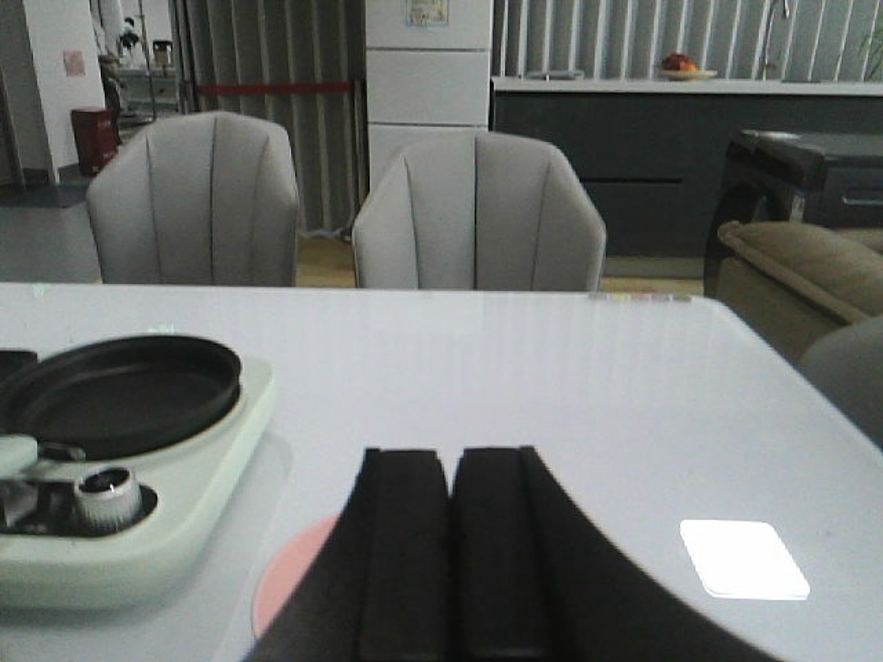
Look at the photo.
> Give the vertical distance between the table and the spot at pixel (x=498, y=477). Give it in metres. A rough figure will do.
0.25
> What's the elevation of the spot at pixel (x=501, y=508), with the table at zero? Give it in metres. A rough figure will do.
0.25
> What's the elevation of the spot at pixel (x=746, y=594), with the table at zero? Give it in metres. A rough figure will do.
0.00
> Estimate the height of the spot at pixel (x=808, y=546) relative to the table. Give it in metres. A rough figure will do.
0.00
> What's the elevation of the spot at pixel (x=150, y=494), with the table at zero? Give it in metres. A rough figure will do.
0.06
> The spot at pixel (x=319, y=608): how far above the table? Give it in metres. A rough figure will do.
0.26
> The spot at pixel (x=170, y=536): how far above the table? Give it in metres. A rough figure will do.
0.06
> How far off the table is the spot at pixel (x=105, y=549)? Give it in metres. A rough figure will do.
0.06
